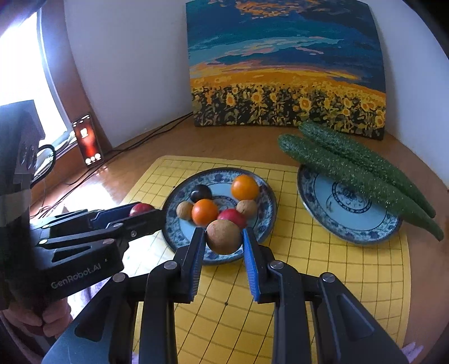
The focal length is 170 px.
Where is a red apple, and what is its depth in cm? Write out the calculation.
Pixel: (233, 215)
Edges: (221, 211), (246, 223)
Apparent size = √((246 - 221)² + (223 - 211)²) = 28 px
Actual size ≈ 3.0 cm
Distance = focal length · actual size / apparent size = 170 · 3.0 / 28 = 18.2 cm
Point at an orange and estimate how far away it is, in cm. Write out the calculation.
Pixel: (244, 188)
Edges: (231, 187), (258, 187)
Apparent size = 258 - 231 = 27 px
Actual size ≈ 3.3 cm
Distance = focal length · actual size / apparent size = 170 · 3.3 / 27 = 20.8 cm
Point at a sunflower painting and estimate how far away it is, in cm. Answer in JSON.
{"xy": [272, 62], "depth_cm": 29.3}
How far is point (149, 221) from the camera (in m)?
0.128
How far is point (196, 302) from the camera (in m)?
0.147
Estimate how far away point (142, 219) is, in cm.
12.4
